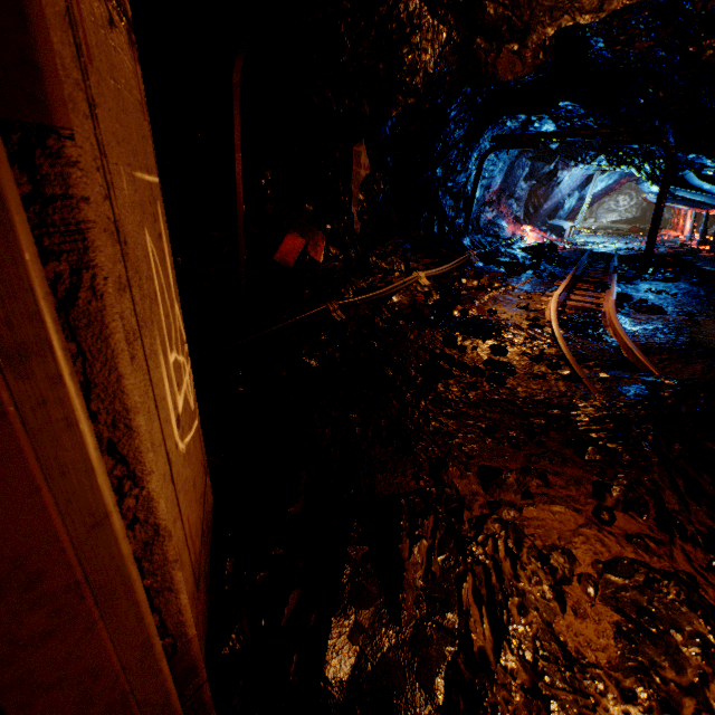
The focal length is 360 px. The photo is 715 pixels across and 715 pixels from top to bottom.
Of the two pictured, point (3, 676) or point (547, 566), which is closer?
point (3, 676)

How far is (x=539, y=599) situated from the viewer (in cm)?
170

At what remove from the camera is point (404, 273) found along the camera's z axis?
7.82m

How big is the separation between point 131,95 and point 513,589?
8.40 feet

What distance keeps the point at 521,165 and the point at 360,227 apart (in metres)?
12.7

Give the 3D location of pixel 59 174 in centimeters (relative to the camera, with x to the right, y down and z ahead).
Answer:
(-49, -30, 59)

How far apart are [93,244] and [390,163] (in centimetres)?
920

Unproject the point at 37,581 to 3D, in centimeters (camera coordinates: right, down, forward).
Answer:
(-60, 42, 67)

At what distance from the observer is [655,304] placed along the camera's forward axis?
256 inches

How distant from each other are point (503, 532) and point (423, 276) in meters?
6.17

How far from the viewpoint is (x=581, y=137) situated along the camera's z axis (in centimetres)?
995

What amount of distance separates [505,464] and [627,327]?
4560 millimetres

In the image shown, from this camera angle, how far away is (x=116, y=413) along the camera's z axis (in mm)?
761

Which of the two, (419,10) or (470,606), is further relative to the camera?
(419,10)

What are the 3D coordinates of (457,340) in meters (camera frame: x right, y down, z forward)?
(1.29, -0.22, 4.61)

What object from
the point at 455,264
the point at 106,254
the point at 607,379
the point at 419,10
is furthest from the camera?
the point at 455,264

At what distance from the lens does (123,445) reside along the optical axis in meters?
0.79

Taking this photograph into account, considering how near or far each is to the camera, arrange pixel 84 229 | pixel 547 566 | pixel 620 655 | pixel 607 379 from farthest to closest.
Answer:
pixel 607 379
pixel 547 566
pixel 620 655
pixel 84 229

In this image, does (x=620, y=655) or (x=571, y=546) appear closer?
(x=620, y=655)

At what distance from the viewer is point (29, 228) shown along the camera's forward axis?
0.54 meters

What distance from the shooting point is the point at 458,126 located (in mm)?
9438

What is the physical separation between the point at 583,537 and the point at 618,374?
265 cm

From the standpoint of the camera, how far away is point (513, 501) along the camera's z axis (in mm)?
2250
